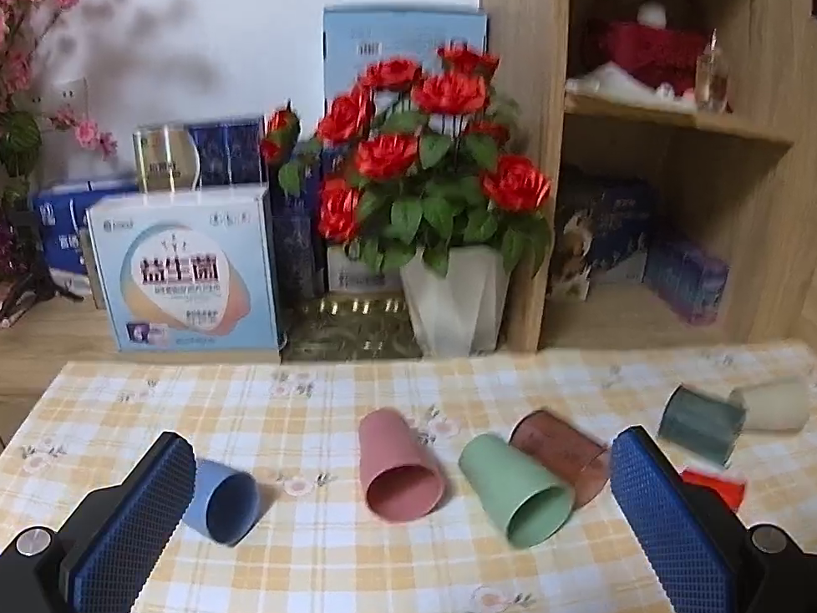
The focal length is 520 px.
Input: If the image is split into two equal columns numbered 0 and 1 from the left, which holds the blue cup @ (224, 509), column 1 or column 0?
Output: column 0
Input: In the sentence 'the boxed product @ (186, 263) is ___ than the green cup @ (520, 493)', which word makes the sentence false, smaller or bigger?
Output: smaller
Input: Does the pink cup @ (391, 455) fail to be farther from the camera than the boxed product?
Output: yes
Input: Reading the scene right to left like a line of text, which comes first, the pink cup @ (391, 455) or the boxed product?
Output: the pink cup
Input: Looking through the camera, which side of the blue cup @ (224, 509) does the green cup @ (520, 493) sit on, left or right?
Output: right
Input: A time-of-flight sensor at the camera times light round trips. Which gives the longer round trip: the boxed product or the pink cup @ (391, 455)?
Output: the boxed product
